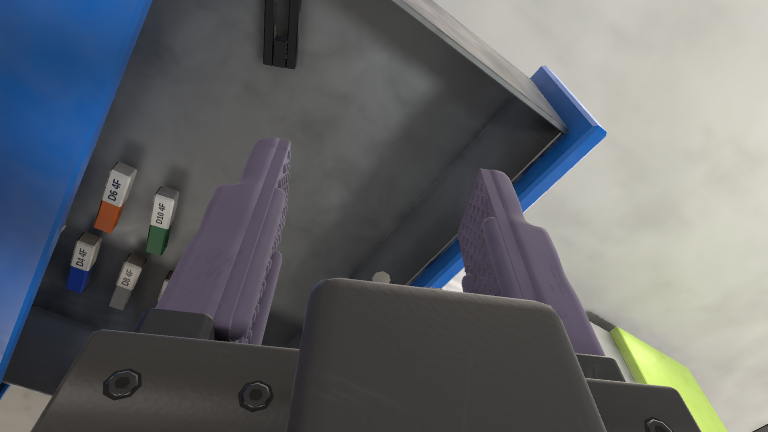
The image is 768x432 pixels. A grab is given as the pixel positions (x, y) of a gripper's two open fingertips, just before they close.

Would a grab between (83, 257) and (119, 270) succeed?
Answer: No

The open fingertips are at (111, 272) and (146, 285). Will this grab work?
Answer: Yes

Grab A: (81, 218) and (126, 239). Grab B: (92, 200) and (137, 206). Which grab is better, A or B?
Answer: B

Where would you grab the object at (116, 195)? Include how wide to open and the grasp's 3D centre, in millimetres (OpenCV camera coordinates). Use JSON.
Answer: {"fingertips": [[97, 187], [137, 203]], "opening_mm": 43, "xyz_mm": [-303, -23, 534]}

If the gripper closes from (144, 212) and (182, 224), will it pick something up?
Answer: Yes

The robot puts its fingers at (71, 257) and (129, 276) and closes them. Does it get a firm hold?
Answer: No

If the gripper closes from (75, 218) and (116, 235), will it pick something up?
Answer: No

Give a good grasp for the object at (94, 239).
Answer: [[66, 253], [104, 266]]

